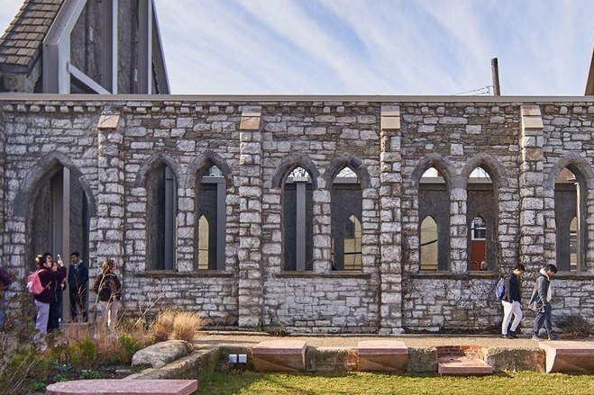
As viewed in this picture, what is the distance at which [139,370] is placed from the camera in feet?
35.8

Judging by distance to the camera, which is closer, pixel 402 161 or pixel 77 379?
pixel 77 379

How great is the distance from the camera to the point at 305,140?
17985 millimetres

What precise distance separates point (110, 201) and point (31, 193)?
6.24 ft

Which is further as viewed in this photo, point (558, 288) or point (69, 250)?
point (69, 250)

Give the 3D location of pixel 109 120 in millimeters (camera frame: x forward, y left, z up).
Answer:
(17960, 4118, 1726)

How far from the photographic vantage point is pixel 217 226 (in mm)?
27205

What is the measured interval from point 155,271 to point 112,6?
394 inches

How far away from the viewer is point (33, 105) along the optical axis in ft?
60.5

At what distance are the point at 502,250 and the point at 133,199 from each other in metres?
8.32

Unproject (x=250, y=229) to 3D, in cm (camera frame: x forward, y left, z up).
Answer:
(1768, 101, -71)

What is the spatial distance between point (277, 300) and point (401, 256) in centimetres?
294

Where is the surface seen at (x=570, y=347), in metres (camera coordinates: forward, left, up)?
(12.83, -4.53, -2.50)

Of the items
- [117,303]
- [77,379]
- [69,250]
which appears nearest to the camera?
[77,379]

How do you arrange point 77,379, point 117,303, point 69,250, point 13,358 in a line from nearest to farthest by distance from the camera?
point 13,358 → point 77,379 → point 117,303 → point 69,250

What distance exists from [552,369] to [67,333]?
7799mm

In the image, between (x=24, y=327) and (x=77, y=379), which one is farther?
(x=77, y=379)

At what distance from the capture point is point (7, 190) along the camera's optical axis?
18.4m

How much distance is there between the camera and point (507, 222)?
17365 millimetres

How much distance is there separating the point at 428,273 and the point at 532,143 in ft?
12.2

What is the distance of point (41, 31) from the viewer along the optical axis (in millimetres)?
19854

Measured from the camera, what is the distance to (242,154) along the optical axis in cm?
1765

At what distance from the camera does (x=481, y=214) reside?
3040 cm
